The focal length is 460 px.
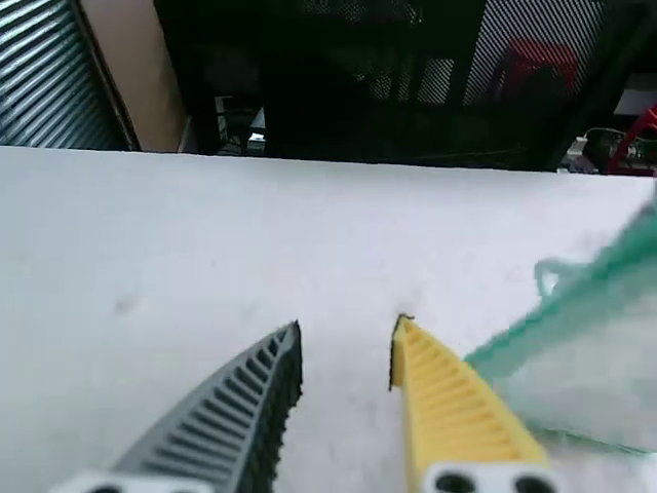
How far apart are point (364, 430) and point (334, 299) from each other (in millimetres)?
101

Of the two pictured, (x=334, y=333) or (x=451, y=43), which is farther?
(x=451, y=43)

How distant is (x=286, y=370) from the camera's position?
11.9cm

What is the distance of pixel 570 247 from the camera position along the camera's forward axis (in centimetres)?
40.5

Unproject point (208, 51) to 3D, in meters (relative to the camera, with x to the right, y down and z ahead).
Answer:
(-0.370, -0.606, 1.439)

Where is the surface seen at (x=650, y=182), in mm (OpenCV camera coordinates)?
(344, -70, 497)

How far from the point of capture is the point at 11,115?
27.74 inches

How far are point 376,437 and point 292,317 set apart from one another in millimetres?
99

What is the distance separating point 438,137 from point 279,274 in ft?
1.09

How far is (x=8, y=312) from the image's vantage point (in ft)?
1.00

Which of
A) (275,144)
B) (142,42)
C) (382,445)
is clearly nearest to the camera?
(382,445)

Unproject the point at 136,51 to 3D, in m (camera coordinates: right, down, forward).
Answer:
(-0.417, -0.424, 1.008)

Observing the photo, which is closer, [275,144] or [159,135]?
[275,144]

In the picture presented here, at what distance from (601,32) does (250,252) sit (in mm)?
419

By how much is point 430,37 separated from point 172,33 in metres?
0.98

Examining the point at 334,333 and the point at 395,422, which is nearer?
the point at 395,422

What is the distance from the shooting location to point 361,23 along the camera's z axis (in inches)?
18.98

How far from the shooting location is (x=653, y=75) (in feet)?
5.98

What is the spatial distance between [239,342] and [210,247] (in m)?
0.10

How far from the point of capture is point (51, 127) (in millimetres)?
795

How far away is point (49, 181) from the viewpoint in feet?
1.39

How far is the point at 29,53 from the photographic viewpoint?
29.17 inches

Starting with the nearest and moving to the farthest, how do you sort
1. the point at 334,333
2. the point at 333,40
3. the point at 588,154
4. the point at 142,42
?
1. the point at 334,333
2. the point at 333,40
3. the point at 142,42
4. the point at 588,154
